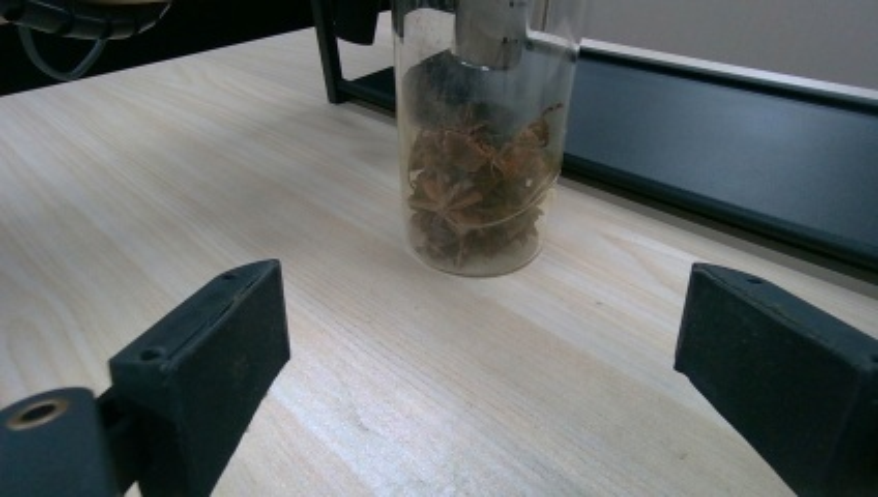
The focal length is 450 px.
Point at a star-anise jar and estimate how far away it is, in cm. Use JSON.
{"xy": [485, 50], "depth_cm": 14.3}
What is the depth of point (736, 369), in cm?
8.0
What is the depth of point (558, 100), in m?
0.160
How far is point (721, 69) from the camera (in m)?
0.395
